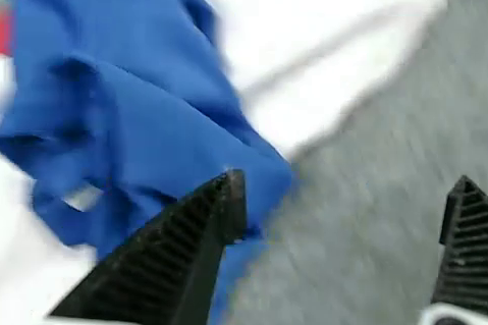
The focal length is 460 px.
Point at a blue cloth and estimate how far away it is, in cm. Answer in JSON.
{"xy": [124, 106], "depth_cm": 22.7}
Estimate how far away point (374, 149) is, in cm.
31.2
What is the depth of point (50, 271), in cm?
26.9
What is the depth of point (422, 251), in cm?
30.4
